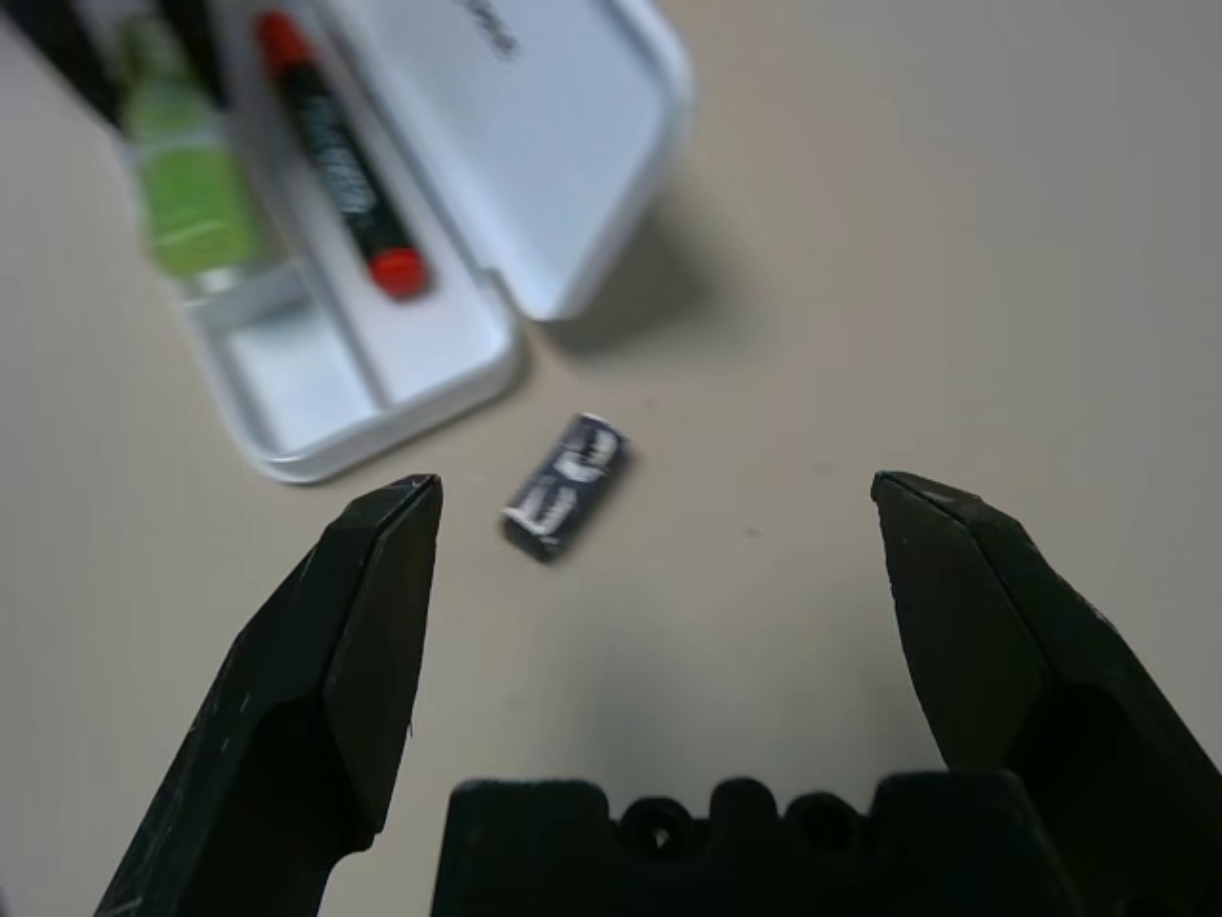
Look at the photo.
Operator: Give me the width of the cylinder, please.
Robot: 2.0 cm
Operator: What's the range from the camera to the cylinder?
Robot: 21.3 cm
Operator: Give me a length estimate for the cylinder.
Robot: 4.3 cm
